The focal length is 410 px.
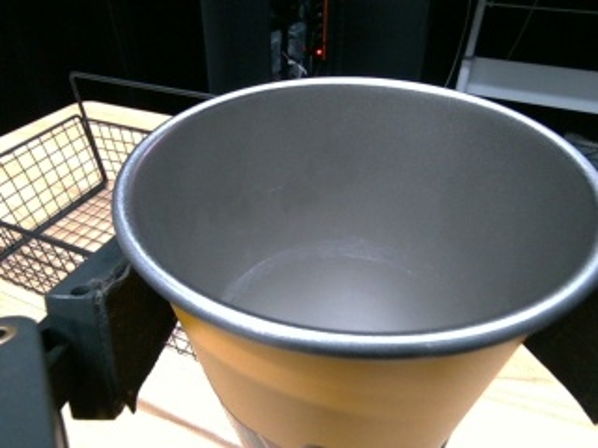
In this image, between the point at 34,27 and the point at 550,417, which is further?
the point at 34,27

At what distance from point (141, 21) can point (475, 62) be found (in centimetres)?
122.6

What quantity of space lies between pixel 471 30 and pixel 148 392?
1.645 meters

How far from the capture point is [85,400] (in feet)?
0.226

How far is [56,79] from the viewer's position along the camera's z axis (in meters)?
1.278

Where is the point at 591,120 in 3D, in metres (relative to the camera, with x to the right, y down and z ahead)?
(1.312, -0.466, 1.784)

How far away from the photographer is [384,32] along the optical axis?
1.513m

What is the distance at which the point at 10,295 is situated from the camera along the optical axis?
314 mm

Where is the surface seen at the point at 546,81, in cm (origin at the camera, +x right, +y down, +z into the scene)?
(92.3, -53.4, 148.6)

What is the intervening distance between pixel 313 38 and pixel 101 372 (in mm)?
1944

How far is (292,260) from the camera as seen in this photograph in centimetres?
12.1

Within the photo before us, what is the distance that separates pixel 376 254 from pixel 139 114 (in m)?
0.543

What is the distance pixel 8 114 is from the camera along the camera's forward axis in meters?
1.191

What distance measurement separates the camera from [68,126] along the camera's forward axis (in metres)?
0.556

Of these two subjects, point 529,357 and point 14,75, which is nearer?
point 529,357

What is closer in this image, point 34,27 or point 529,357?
point 529,357

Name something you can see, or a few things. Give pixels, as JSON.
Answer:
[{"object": "black wire basket", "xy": [12, 198]}]

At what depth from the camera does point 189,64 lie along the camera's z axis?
148.1cm
